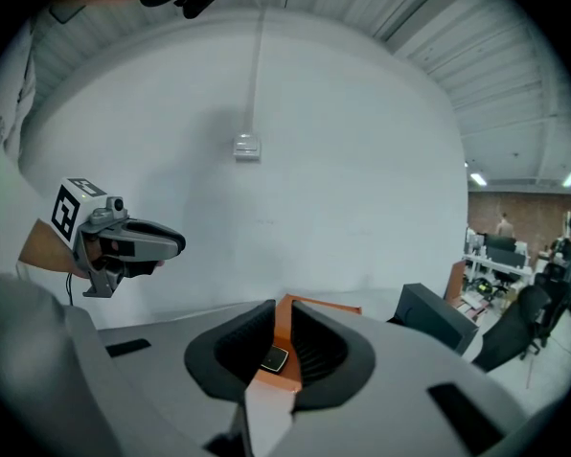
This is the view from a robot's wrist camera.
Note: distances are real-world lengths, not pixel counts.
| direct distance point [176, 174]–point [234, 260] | 377 mm |
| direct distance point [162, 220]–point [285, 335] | 565 mm |
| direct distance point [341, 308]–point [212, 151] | 667 mm |
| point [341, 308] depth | 387 mm |
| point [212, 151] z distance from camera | 447 mm |
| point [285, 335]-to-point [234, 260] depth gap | 172 mm |
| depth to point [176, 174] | 432 mm |
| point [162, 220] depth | 438 mm |
